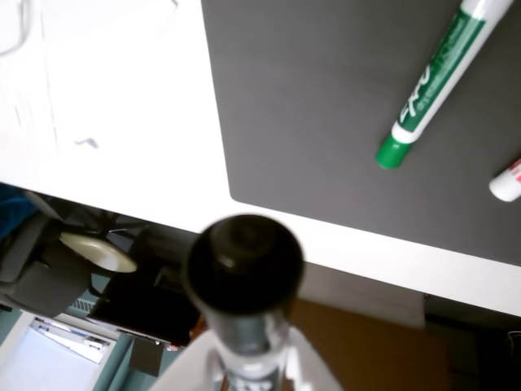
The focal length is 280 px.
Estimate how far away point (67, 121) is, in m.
0.285
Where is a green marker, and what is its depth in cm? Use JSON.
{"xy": [476, 18], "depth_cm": 11.7}
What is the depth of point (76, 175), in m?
0.378
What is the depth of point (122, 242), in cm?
275.0
